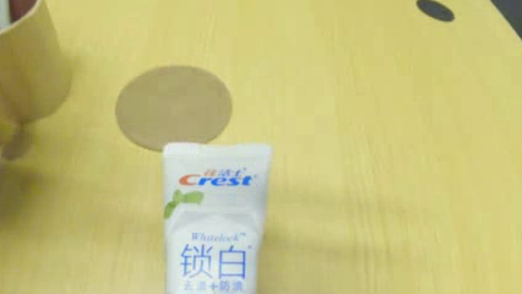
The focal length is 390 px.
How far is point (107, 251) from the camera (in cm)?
23.2
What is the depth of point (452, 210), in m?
0.250
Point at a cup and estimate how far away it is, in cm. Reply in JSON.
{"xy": [6, 72], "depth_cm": 24.6}
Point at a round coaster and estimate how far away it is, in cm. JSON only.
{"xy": [175, 103], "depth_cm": 30.3}
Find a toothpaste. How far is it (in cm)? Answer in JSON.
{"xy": [213, 177], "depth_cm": 15.2}
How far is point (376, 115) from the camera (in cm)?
30.2
